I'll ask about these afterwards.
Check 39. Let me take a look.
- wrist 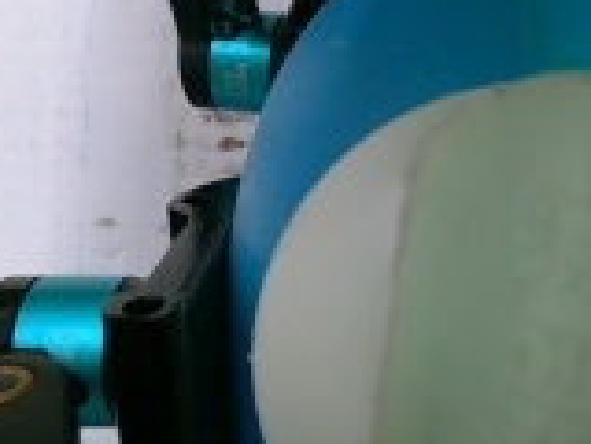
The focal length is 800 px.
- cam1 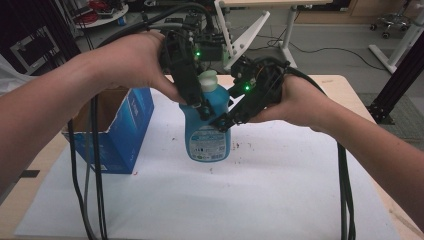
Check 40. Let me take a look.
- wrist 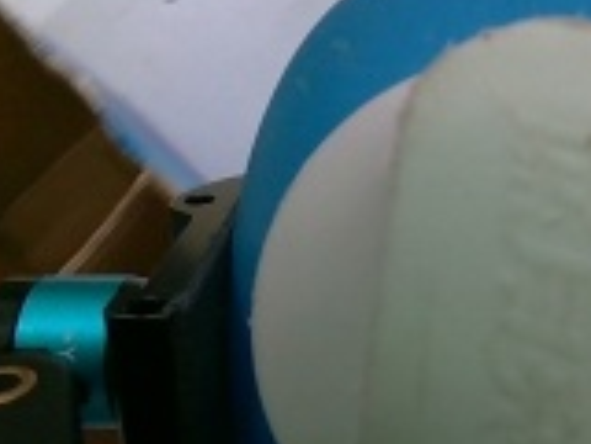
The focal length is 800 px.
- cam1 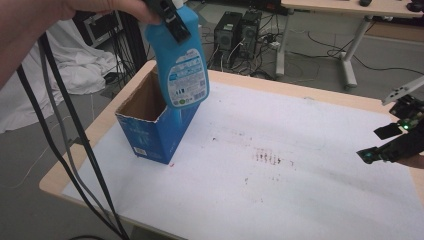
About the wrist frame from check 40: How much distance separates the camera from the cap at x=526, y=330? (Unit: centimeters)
The cap at x=526, y=330 has a depth from the camera of 6.2 centimeters.
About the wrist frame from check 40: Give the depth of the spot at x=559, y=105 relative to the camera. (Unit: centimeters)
The spot at x=559, y=105 sits 6.2 centimeters from the camera.
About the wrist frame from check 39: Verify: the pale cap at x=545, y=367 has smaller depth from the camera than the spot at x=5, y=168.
yes
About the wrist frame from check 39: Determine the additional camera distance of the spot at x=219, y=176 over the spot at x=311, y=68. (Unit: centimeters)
Behind the spot at x=311, y=68, at a greater camera distance, sits the spot at x=219, y=176, by 25.6 centimeters.
